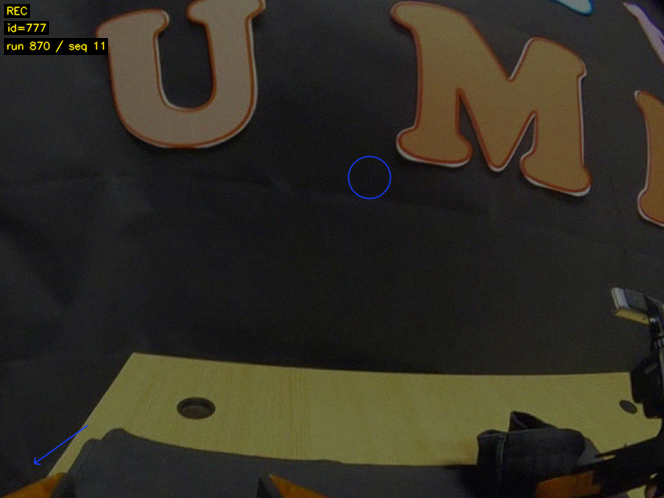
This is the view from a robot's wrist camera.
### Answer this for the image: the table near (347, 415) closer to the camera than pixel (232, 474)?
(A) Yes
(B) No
B

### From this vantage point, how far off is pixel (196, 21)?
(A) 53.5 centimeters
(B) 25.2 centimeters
A

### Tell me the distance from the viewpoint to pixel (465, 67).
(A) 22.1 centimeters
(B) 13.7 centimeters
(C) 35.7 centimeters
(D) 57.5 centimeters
D

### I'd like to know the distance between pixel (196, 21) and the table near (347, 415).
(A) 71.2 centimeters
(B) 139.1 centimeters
A

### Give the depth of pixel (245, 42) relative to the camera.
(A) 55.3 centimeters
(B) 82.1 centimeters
A

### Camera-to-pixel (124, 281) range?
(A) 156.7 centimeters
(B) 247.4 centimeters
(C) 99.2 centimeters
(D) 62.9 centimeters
D

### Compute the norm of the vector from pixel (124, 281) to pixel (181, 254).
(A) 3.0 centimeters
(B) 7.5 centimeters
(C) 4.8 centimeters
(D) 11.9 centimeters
D

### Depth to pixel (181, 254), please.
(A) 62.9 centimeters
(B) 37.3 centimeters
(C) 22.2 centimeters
A

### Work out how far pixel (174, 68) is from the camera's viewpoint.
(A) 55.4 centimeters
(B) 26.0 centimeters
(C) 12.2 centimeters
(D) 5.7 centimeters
A

